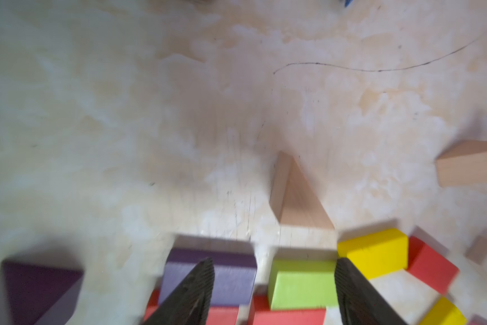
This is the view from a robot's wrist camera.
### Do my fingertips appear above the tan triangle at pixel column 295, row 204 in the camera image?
no

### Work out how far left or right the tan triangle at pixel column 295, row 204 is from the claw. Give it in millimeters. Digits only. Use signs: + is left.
-15

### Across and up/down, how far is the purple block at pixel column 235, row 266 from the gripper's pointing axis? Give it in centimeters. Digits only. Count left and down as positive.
[2.5, 3.0]

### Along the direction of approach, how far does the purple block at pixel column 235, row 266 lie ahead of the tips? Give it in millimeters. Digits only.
24

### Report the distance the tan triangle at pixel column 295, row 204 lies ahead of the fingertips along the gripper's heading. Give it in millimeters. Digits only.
32

